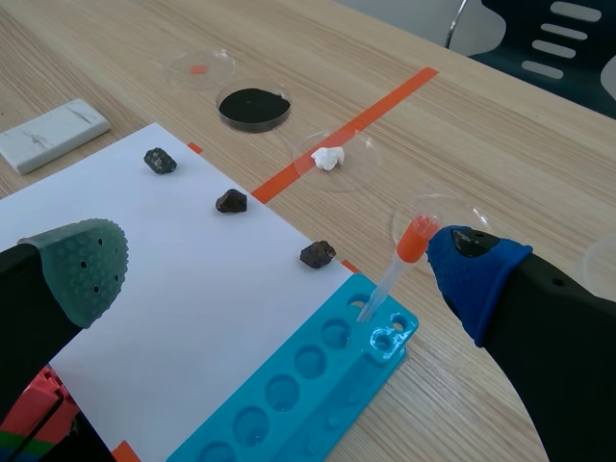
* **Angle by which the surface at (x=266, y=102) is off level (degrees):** 1 deg
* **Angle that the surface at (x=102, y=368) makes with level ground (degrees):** 0 deg
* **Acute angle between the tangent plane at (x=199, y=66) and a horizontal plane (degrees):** 0 deg
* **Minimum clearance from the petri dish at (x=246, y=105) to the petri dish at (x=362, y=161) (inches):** 1.4 in
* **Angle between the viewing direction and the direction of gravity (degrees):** 35 deg
